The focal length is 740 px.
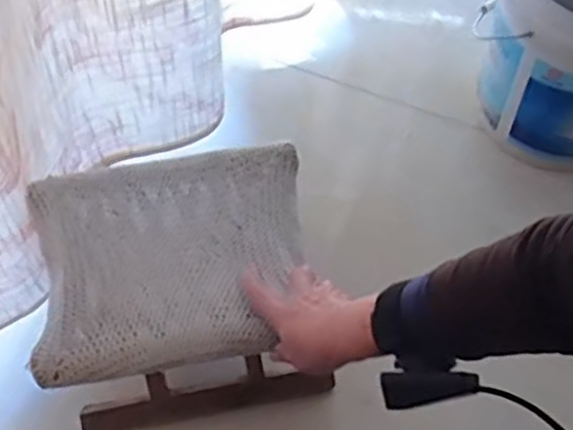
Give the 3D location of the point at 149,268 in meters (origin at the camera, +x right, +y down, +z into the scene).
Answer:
(-0.131, 0.051, 0.713)

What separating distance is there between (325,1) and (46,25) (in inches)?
18.61

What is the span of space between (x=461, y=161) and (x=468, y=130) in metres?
0.050

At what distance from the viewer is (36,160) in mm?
777

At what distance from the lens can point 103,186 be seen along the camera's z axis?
0.756 m

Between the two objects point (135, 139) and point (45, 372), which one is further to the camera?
point (135, 139)

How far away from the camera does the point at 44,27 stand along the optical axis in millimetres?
717

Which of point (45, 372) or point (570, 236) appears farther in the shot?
point (45, 372)

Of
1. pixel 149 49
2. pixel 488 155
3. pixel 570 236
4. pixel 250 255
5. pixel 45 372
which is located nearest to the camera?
pixel 570 236

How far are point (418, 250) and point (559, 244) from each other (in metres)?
0.606

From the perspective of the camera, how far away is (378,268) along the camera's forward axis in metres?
1.055

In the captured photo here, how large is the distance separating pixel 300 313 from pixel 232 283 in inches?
4.07

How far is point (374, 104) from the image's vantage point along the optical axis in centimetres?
107.4

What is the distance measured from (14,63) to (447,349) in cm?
45.1

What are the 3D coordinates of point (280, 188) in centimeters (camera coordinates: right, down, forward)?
(-0.6, -2.7, 76.6)

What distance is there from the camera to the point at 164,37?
0.798 m

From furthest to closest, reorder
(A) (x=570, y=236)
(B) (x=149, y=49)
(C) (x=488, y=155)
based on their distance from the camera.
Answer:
1. (C) (x=488, y=155)
2. (B) (x=149, y=49)
3. (A) (x=570, y=236)

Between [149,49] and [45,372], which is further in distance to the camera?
[149,49]

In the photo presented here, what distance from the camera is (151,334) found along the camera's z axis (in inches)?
26.52

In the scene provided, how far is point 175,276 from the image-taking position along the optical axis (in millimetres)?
709

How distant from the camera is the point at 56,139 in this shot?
0.814 metres

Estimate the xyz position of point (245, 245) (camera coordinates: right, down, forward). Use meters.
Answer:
(-0.040, 0.031, 0.736)

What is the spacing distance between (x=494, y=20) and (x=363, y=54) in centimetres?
21.4
